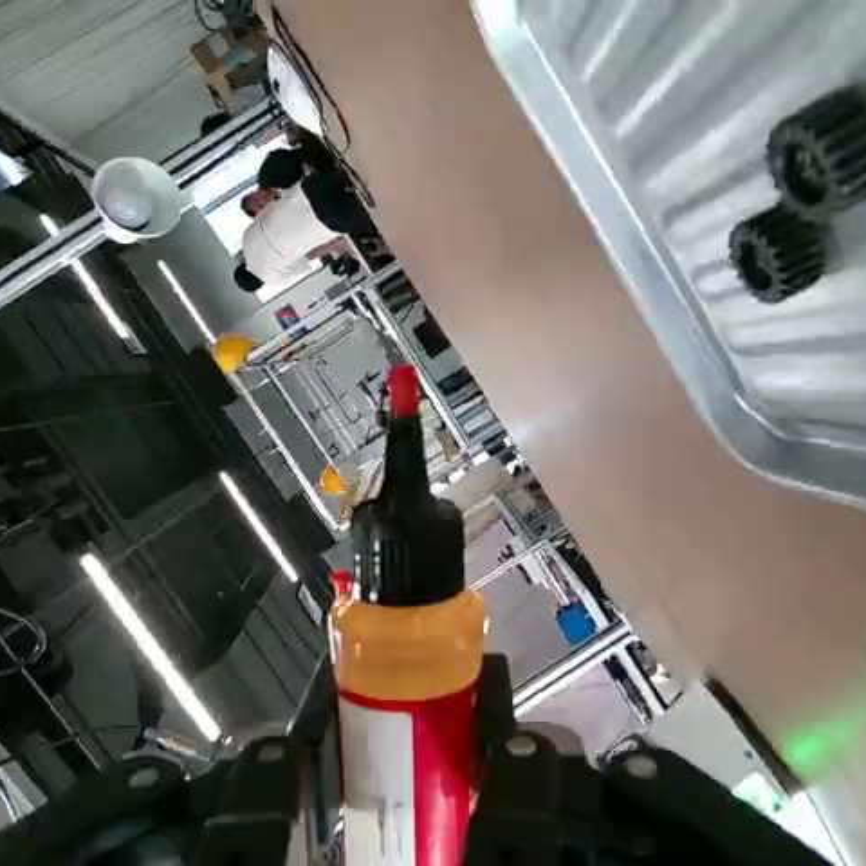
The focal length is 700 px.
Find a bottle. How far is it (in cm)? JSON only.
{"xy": [408, 626], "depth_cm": 12.3}
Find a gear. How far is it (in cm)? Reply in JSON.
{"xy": [834, 152], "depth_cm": 12.6}
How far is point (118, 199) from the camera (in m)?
0.93
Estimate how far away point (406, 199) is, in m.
0.73
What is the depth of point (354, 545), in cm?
12.8
